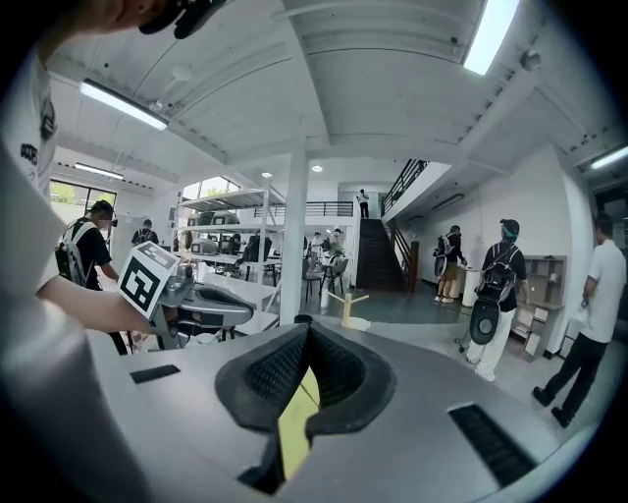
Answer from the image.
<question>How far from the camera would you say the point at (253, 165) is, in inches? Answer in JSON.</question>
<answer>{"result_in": 91.7}</answer>
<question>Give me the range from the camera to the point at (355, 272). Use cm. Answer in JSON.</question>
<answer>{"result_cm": 361.5}</answer>
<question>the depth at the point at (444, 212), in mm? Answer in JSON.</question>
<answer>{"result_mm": 3408}</answer>
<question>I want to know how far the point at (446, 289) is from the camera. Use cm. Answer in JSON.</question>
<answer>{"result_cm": 246.8}</answer>
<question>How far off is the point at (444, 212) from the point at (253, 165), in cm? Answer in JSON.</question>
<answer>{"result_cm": 496.3}</answer>
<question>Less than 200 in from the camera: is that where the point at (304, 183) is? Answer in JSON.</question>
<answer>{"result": true}</answer>
